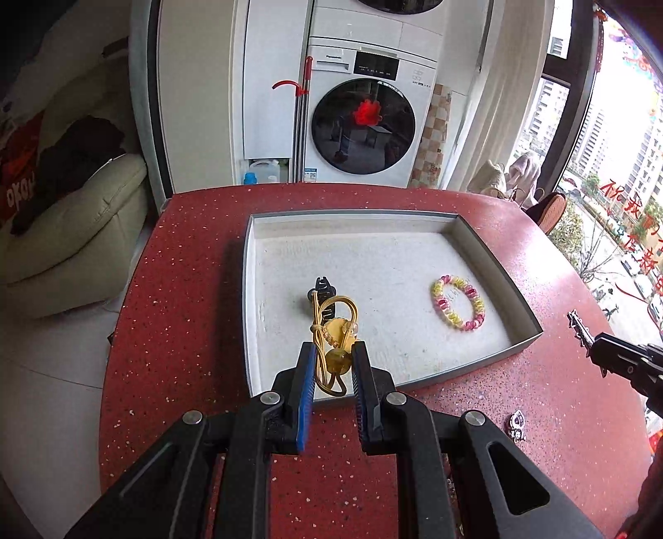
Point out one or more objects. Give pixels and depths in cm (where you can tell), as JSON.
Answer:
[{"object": "tray", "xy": [393, 297], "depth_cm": 26.1}, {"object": "sofa", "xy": [75, 232]}, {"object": "window", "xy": [613, 199]}, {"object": "red table", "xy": [187, 290], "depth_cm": 24.3}]

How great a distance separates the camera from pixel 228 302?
0.789 feet

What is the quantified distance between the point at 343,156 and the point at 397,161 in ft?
0.942

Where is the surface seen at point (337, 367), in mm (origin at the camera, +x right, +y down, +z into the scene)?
(2, 43, 125)

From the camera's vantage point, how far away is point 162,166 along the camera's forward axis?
2.391 feet

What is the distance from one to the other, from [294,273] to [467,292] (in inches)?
7.91

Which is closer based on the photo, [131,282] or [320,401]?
[320,401]

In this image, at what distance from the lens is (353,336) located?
13.4cm

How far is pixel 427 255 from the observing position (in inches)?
12.43

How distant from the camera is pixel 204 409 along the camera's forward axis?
6.63 inches

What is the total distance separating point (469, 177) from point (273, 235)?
1.204 metres

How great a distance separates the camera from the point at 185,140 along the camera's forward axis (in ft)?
2.236

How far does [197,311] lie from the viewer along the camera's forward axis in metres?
0.228

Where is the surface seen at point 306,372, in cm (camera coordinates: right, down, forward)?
(-1.1, 3.5, 9.7)

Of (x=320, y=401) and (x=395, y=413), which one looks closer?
(x=395, y=413)

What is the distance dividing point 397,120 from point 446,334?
1.151 metres

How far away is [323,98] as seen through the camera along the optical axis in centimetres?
89.4

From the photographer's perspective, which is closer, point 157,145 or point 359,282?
point 359,282
